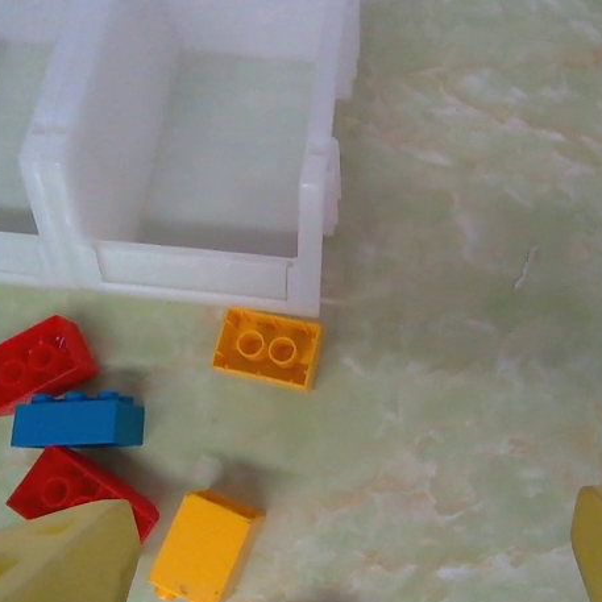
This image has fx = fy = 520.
If a sheet were pulled sideways across the picture so it covered the blue brick seen at column 109, row 418 before the yellow-orange lego seen at column 268, row 348, which side would it come from, right or left? Left
An arrow drawn on the photo from the blue brick seen at column 109, row 418 to the yellow-orange lego seen at column 268, row 348 points which way horizontally, left or right? Right
